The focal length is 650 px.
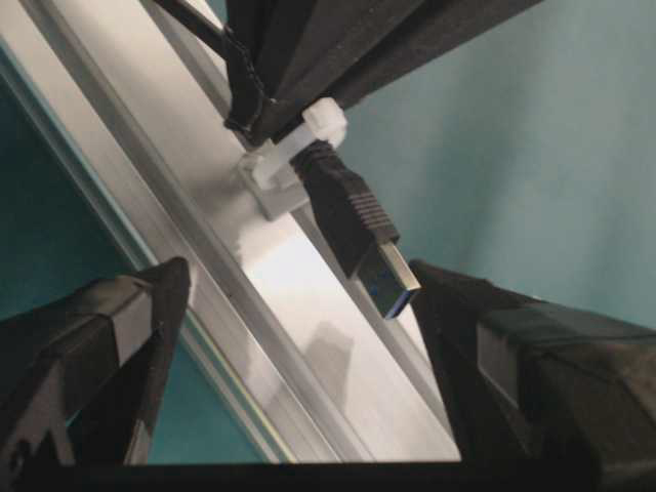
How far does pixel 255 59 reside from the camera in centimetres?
12.8

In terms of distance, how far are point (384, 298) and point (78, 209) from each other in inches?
3.70

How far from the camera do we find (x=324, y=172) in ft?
0.461

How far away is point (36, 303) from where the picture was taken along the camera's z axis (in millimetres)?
176

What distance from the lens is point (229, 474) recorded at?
7.1 centimetres

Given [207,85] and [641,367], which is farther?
[207,85]

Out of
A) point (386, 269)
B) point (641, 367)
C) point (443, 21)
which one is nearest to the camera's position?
point (641, 367)

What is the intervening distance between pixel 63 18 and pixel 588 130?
0.198m

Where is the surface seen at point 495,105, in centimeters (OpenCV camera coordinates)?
(6.8, -5.2, 24.8)

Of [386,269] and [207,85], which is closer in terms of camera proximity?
[386,269]

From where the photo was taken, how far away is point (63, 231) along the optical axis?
0.606ft

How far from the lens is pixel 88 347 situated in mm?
96

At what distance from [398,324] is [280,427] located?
44mm

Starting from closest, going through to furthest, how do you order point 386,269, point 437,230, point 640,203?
point 386,269, point 437,230, point 640,203

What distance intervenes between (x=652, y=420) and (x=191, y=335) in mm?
126

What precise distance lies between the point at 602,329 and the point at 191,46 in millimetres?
137

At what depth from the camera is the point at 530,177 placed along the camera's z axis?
0.243m

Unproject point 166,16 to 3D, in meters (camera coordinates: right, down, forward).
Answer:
(-0.043, -0.064, 0.187)

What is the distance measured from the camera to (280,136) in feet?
0.487

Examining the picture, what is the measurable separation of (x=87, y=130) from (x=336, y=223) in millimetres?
75

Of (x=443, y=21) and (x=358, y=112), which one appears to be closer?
(x=443, y=21)

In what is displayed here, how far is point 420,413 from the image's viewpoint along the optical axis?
17.8 centimetres

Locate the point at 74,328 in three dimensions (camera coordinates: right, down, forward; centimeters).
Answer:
(-3.6, 1.3, 9.7)
